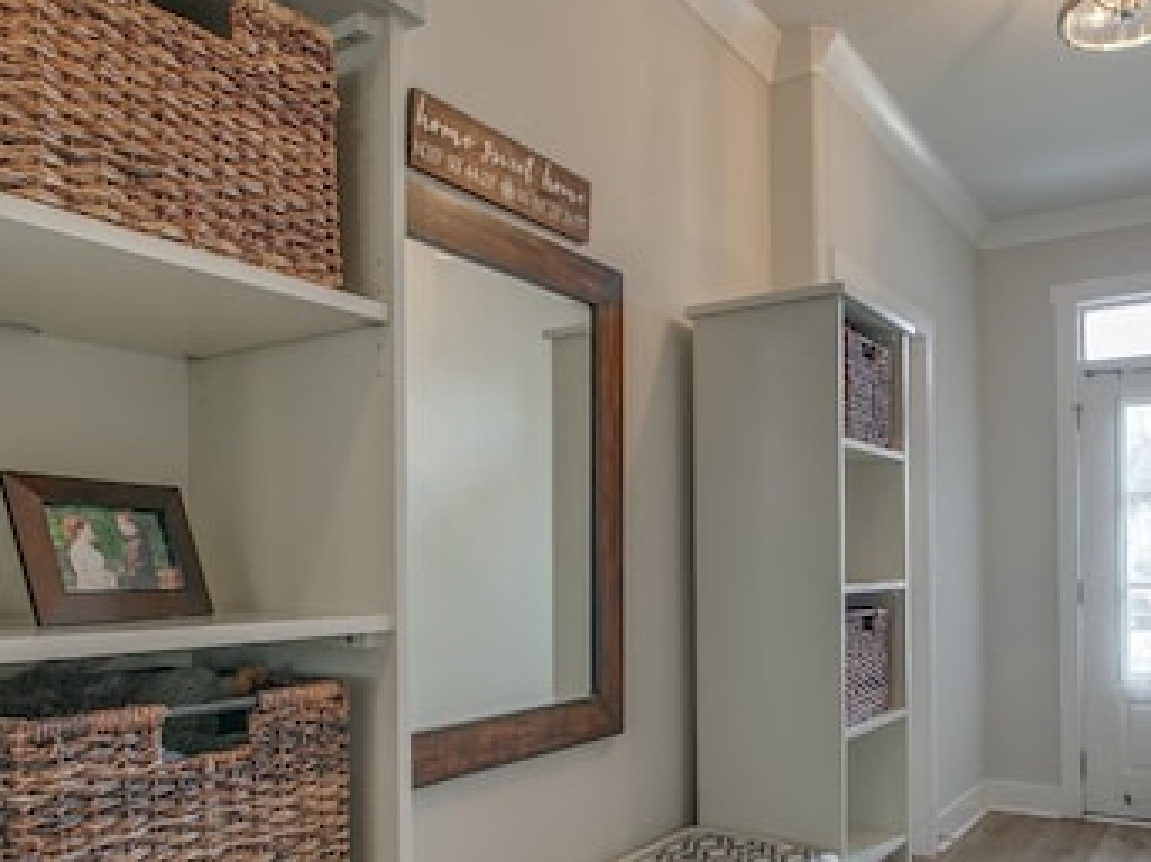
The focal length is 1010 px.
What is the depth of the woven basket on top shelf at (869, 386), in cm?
255.1
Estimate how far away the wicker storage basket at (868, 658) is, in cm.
257.2
